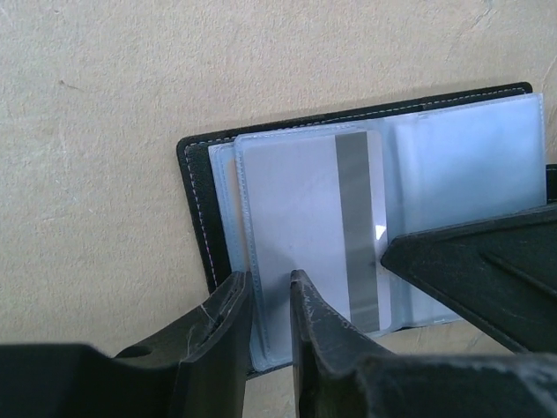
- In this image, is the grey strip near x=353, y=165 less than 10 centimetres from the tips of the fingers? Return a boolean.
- True
